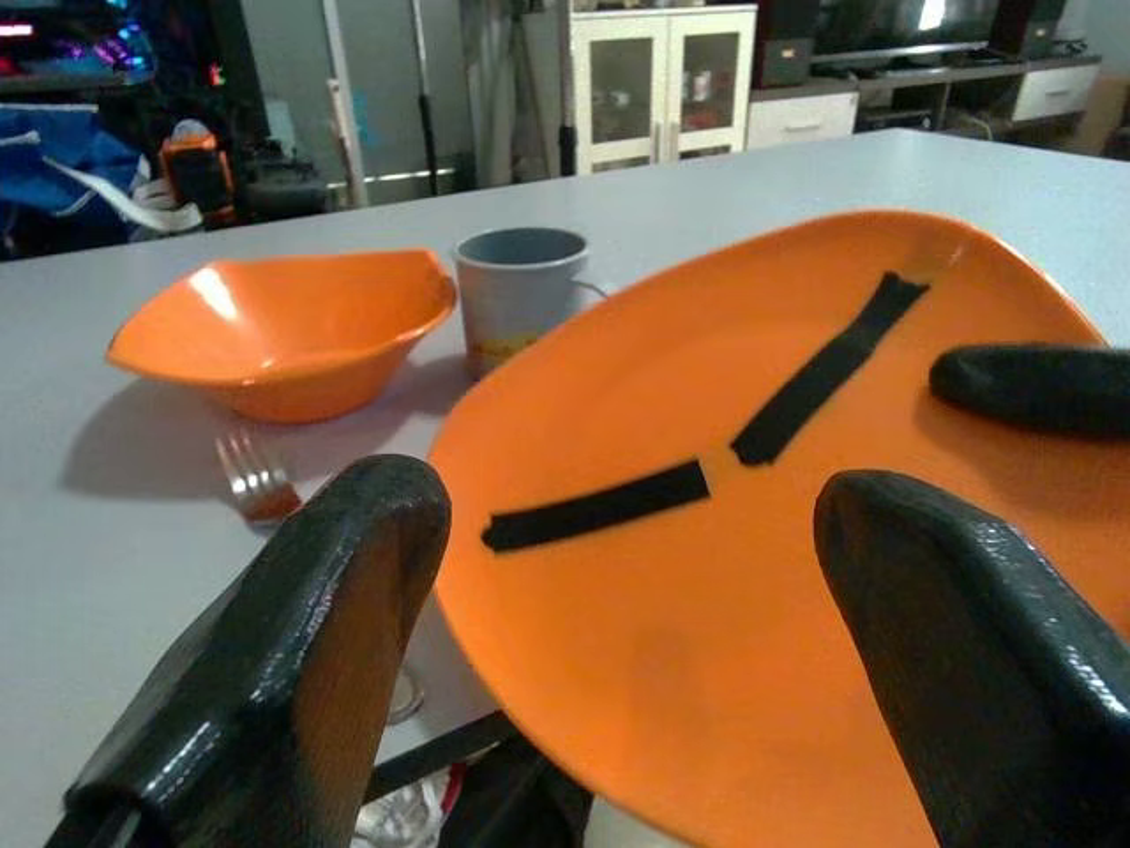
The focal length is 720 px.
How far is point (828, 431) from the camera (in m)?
0.233
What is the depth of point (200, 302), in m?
0.437
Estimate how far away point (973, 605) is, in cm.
6.8
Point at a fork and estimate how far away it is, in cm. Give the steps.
Position in the image: (265, 495)
Edges: (229, 489), (279, 463)
Span in pixels = sqrt((279 - 229)^2 + (489 - 463)^2) = 56 px
Actual span ≈ 2.6 cm
Distance from the camera = focal length * actual span / span in pixels = 720 * 2.6 / 56 = 33.4 cm
